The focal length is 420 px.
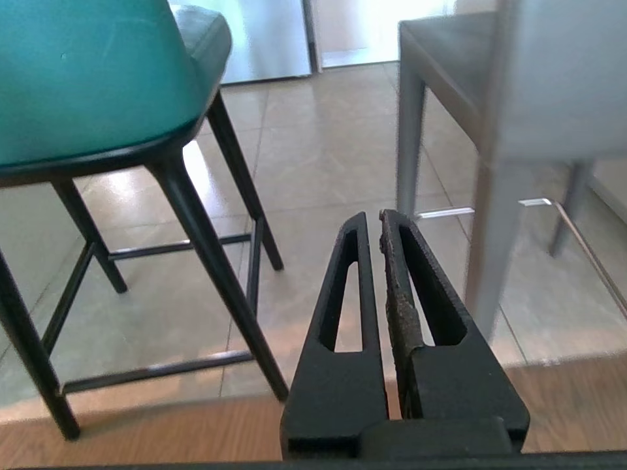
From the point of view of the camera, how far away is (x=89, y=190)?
1500 millimetres

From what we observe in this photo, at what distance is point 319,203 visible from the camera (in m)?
1.300

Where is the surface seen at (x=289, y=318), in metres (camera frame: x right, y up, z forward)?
(-0.054, -0.192, 0.967)

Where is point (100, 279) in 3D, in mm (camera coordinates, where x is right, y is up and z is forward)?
(-562, -117, 1145)

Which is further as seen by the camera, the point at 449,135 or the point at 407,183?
the point at 449,135

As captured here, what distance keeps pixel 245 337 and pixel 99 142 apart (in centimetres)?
38.8

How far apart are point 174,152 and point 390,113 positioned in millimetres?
1417

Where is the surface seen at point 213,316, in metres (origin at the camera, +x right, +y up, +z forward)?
(-0.233, -0.192, 1.001)

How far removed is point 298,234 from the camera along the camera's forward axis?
47.17 inches

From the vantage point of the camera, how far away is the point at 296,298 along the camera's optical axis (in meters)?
1.013

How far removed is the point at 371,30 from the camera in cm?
209.4

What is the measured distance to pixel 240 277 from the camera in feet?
3.578

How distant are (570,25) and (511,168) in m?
0.127

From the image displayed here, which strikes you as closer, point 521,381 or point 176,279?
point 521,381

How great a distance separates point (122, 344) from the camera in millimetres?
964

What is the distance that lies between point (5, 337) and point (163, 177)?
0.762 m

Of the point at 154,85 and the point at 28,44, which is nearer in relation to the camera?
the point at 28,44

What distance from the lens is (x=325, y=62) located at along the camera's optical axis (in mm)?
2203

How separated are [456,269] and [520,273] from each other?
0.493 ft

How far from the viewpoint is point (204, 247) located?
605 mm

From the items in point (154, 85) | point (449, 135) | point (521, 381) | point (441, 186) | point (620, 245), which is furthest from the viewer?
point (449, 135)

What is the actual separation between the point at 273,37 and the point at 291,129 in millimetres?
612

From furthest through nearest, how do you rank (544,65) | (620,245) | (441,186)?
(441,186) > (620,245) > (544,65)
